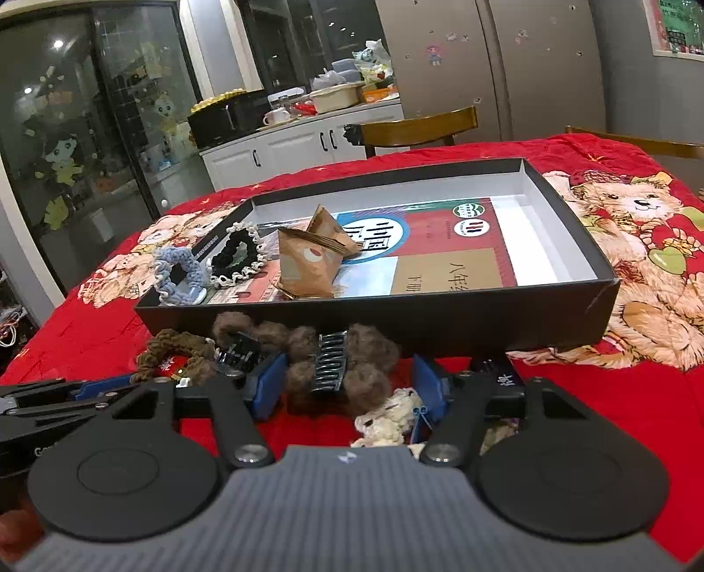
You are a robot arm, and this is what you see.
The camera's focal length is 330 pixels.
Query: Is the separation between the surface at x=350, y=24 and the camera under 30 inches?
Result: no
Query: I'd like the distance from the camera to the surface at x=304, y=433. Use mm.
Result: The camera is 148 millimeters from the surface at x=304, y=433.
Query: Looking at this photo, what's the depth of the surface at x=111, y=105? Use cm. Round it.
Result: Estimated at 132 centimeters.
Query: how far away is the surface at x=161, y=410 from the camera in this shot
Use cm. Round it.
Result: 7 centimeters.
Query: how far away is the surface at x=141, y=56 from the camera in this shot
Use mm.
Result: Close to 1459 millimeters.
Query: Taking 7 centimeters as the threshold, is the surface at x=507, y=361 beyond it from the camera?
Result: yes
